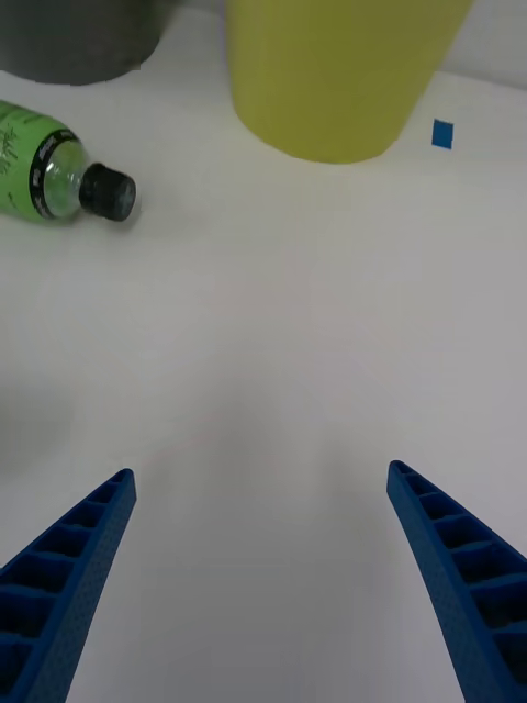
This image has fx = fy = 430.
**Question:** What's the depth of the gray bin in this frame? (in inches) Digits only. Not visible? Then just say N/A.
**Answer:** 13.1

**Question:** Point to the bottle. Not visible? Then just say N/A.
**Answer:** <49, 170>

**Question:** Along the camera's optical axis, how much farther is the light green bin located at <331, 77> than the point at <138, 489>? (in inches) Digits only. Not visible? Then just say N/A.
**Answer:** 2.3

